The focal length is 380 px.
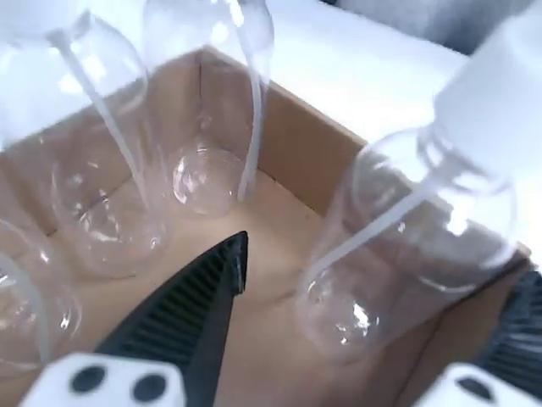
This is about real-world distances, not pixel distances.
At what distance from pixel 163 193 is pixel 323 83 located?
143 millimetres

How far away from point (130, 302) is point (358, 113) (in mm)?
182

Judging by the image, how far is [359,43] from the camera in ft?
1.00

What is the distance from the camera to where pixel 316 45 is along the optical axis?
29.4 centimetres

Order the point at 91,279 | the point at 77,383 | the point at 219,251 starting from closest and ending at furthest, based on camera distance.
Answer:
the point at 77,383 < the point at 219,251 < the point at 91,279

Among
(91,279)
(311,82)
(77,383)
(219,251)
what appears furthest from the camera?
(311,82)

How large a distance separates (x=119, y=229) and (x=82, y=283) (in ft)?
0.09

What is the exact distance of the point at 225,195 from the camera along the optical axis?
7.91 inches

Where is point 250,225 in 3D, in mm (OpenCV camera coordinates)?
(-15, 12, 197)

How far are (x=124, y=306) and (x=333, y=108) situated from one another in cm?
17.6

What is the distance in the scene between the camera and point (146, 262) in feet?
0.58

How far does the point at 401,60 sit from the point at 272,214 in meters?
0.18

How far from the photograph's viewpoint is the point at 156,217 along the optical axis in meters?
0.18

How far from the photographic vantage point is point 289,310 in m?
0.17

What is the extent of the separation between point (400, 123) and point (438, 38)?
0.380 feet

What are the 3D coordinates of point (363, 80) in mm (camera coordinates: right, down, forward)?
(62, -90, 279)

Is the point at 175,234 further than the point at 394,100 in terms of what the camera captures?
No

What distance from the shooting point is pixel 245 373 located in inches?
6.21

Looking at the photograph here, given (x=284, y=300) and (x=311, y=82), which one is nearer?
(x=284, y=300)

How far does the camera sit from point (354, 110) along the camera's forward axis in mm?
259

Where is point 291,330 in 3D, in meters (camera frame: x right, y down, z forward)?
(0.006, 0.056, 0.170)

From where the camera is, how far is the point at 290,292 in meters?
0.18
